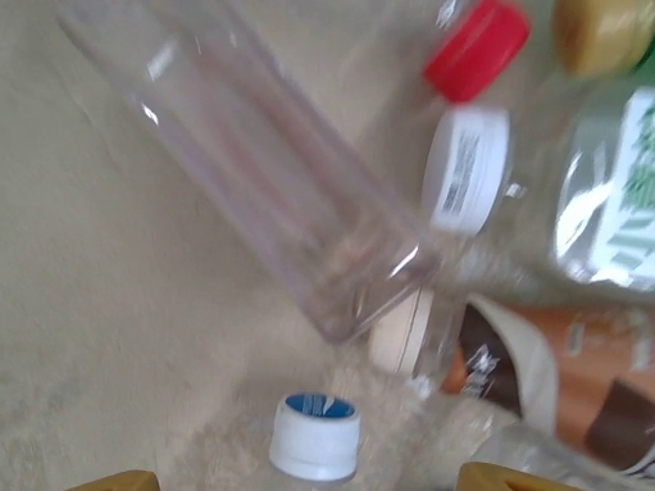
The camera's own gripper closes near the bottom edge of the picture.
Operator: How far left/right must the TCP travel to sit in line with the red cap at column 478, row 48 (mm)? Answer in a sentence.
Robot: Measured left/right from the fingertips, the red cap at column 478, row 48 sits 52 millimetres right.
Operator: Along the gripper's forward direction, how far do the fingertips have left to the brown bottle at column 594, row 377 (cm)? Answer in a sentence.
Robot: Depth-wise, along the approach, the brown bottle at column 594, row 377 lies in front of the fingers by 5.8 centimetres.
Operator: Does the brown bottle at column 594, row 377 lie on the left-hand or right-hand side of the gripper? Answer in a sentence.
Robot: With respect to the fingers, the brown bottle at column 594, row 377 is located on the right.
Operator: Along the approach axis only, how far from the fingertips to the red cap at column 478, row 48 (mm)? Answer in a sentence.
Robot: The remaining forward travel before the fingers are even with the red cap at column 478, row 48 is 97 millimetres.
